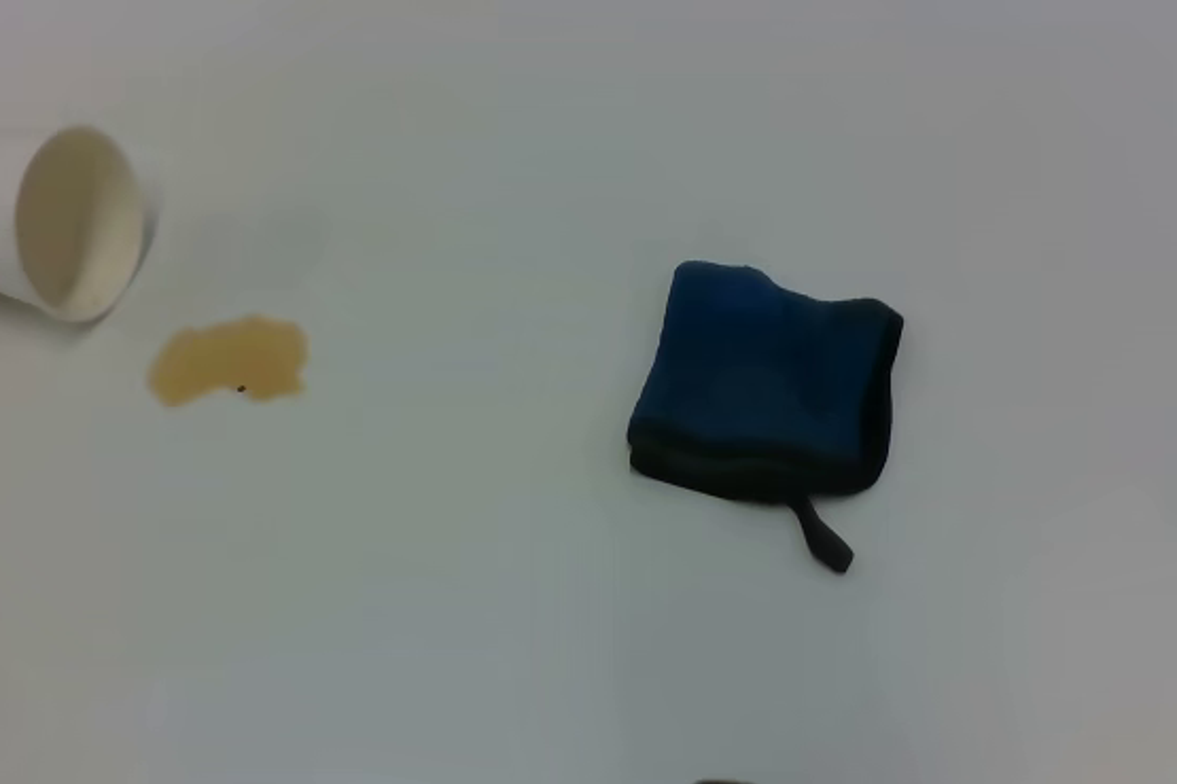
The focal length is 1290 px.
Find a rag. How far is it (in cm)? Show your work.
Position in the image: (764, 380)
Edges: (650, 373), (887, 445)
Size in pixels = √((887 - 650)² + (445 - 373)²) = 248 px
Physical size ≈ 10.3 cm
Distance from the camera = focal length · physical size / size in pixels = 1290 · 10.3 / 248 = 53.6 cm
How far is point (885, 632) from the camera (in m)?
0.504
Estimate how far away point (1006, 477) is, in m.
0.539
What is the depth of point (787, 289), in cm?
60.4
